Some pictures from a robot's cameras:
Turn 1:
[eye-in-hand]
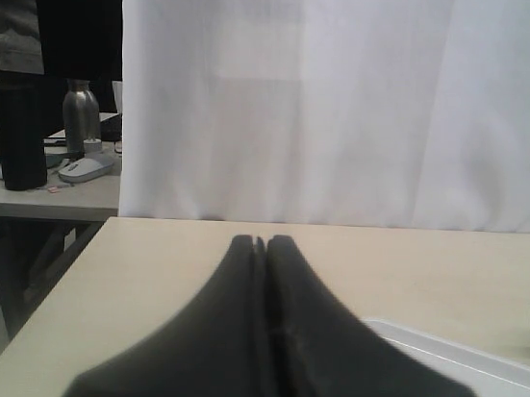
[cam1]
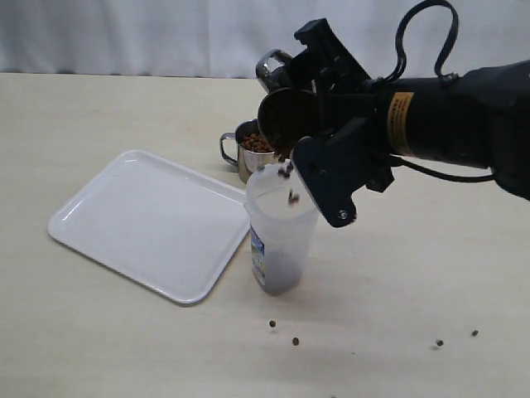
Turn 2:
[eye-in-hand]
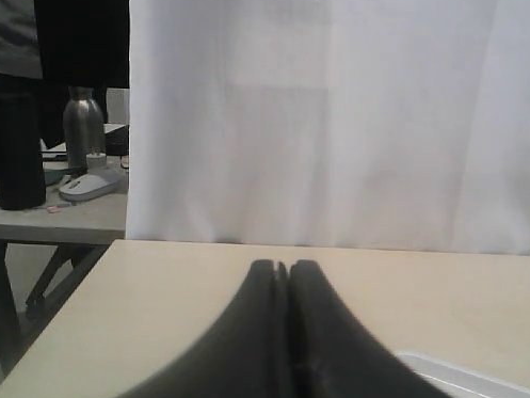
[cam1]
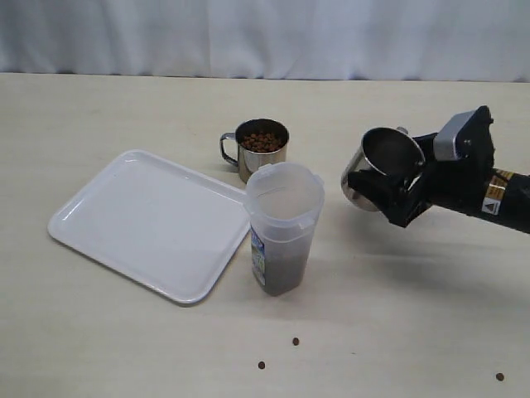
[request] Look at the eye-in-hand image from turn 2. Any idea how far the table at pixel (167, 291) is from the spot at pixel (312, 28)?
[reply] It's about 34.6 centimeters.
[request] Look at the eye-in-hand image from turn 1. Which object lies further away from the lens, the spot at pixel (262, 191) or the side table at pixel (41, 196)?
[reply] The side table at pixel (41, 196), by depth.
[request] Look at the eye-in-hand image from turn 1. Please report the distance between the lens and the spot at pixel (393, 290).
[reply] Somewhere near 56.0 centimeters.
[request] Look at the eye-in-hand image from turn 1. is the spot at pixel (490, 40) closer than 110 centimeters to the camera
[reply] yes
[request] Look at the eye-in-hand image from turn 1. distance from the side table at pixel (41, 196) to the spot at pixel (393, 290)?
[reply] Looks like 61.9 centimeters.
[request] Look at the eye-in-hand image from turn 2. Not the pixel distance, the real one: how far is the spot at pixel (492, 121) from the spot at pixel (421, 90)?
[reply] Just about 9.6 centimeters.
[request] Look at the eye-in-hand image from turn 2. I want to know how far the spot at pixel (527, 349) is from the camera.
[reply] I'd say 50.4 centimeters.
